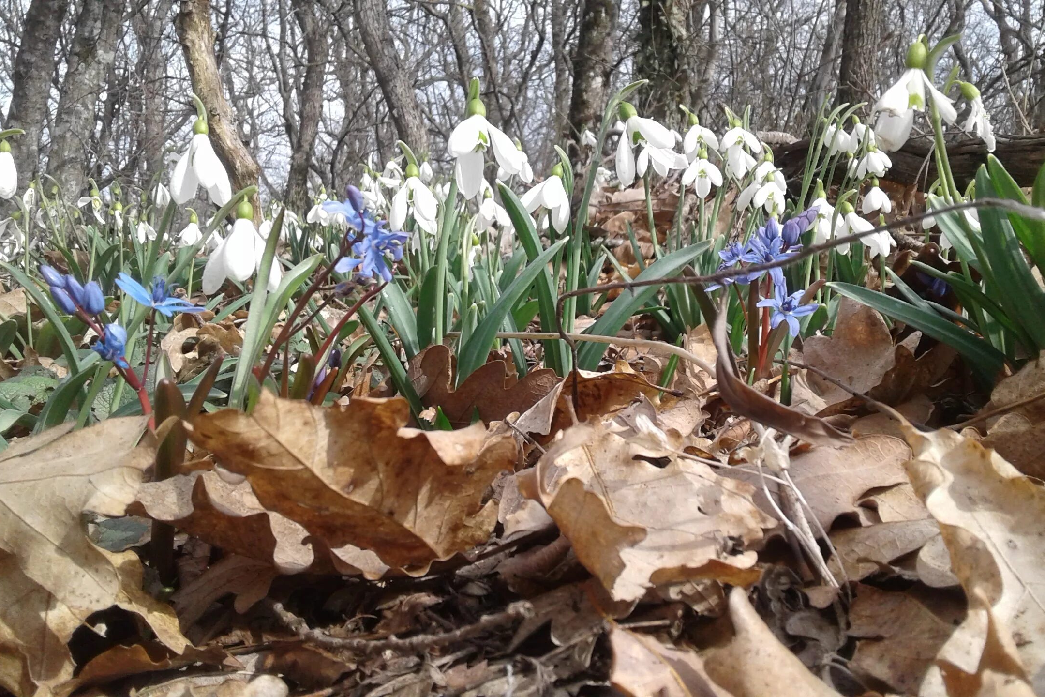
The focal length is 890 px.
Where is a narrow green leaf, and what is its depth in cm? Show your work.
Position in the image: (933, 329)
Edge pixels: (831, 283), (1005, 365)
Apparent span = √((1005 − 831)² + (365 − 283)²) = 192 px
True span ≈ 8.3 cm
Distance from the camera = focal length × true span ÷ apparent span = 890 × 8.3 ÷ 192 = 38.5 cm
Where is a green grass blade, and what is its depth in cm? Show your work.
Position in the image: (501, 314)
Edge pixels: (457, 384), (565, 237)
Apparent span = √((565 − 457)² + (384 − 237)²) = 182 px
True span ≈ 8.1 cm
Distance from the camera = focal length × true span ÷ apparent span = 890 × 8.1 ÷ 182 = 39.6 cm
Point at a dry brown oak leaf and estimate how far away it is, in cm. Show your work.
Position in the image: (365, 473)
Edge pixels: (189, 433), (494, 505)
Apparent span = √((494 − 189)² + (505 − 433)²) = 313 px
True span ≈ 8.2 cm
Distance from the camera = focal length × true span ÷ apparent span = 890 × 8.2 ÷ 313 = 23.3 cm
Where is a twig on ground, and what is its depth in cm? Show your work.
Position in the image: (391, 641)
Edge pixels: (280, 621), (532, 614)
Apparent span = √((532 − 280)² + (621 − 614)²) = 252 px
True span ≈ 6.5 cm
Distance from the camera = focal length × true span ÷ apparent span = 890 × 6.5 ÷ 252 = 23.0 cm
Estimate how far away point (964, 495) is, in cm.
22.4
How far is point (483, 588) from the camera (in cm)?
25.3
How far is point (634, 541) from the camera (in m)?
0.222
